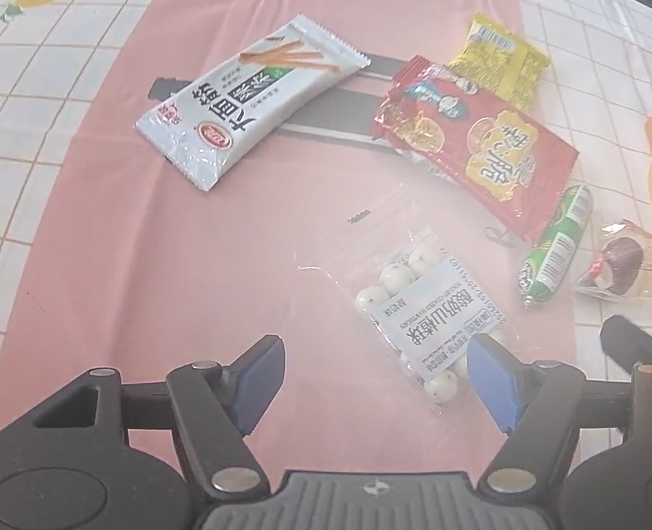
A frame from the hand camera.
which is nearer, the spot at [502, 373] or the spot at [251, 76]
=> The spot at [502, 373] sits closer.
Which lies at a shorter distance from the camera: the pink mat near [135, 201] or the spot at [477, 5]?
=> The pink mat near [135, 201], by the look of it.
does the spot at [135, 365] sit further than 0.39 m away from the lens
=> No
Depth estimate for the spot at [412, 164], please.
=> Looks like 0.267 m.
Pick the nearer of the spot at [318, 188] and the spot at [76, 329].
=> Pretty sure it's the spot at [76, 329].
